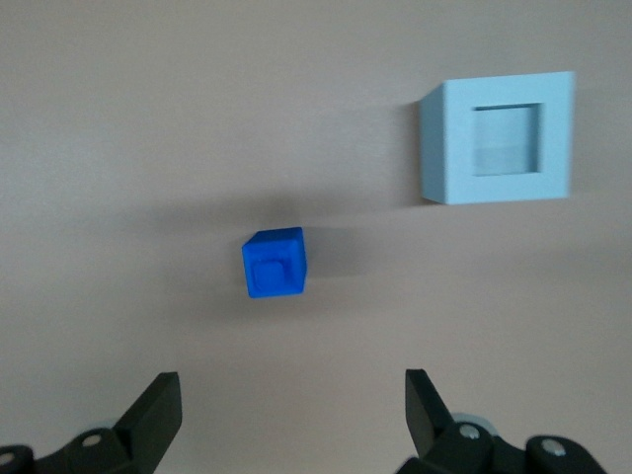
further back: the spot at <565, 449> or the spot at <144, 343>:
the spot at <144, 343>
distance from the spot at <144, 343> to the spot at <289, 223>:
20 centimeters
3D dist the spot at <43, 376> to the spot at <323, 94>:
41 centimeters
